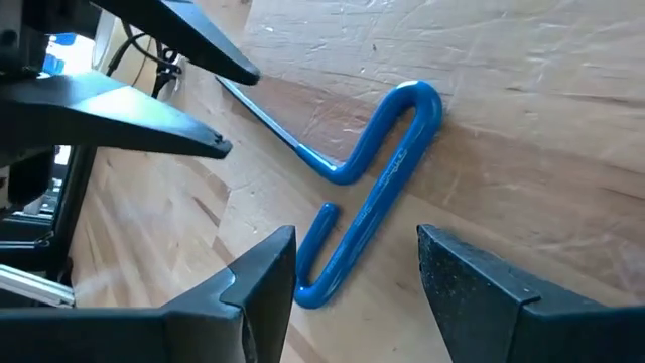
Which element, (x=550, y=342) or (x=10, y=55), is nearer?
(x=550, y=342)

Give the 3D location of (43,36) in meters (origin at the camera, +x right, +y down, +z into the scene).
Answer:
(-0.110, -0.057, 0.126)

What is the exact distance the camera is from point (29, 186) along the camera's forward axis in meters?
0.154

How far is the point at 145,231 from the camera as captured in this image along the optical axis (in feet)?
0.882

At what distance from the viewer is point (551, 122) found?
9.3 centimetres

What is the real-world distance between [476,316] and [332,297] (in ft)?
0.239

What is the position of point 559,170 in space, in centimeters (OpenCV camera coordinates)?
(6.5, -0.3, 9.0)

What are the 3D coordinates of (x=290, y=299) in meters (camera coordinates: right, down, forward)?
(-0.011, 0.034, 0.096)

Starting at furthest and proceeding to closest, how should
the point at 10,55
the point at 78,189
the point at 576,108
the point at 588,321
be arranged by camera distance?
1. the point at 78,189
2. the point at 10,55
3. the point at 576,108
4. the point at 588,321

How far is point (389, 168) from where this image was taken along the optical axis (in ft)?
0.400

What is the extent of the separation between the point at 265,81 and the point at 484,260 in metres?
0.154

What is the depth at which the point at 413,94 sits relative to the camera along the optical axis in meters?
0.120

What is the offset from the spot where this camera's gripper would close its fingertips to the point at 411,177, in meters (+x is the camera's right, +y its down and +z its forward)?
(0.021, -0.020, 0.011)

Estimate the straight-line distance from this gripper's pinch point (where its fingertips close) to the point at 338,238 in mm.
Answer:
30

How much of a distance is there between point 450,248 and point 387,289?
4.2 cm

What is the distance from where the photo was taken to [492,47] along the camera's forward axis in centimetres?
10.8

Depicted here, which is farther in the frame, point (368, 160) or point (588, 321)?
point (368, 160)

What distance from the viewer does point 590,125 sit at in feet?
0.288

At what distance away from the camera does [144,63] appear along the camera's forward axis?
336 millimetres

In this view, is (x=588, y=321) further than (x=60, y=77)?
No

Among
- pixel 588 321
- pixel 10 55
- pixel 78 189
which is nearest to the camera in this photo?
pixel 588 321

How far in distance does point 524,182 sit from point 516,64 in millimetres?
38

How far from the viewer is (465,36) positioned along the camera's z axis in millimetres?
114

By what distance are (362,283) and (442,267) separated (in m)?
0.047

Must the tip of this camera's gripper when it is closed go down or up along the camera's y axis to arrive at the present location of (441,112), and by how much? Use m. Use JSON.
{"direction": "up", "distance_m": 0.044}

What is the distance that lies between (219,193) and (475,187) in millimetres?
151

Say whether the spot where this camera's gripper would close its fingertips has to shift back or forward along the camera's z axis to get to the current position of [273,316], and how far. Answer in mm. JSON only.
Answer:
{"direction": "back", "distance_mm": 31}
